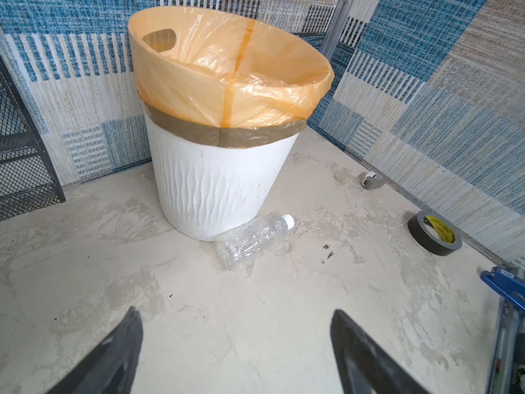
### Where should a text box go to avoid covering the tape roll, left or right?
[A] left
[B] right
[A] left

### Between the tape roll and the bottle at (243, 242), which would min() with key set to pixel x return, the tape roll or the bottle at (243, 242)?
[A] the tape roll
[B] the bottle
[B] the bottle

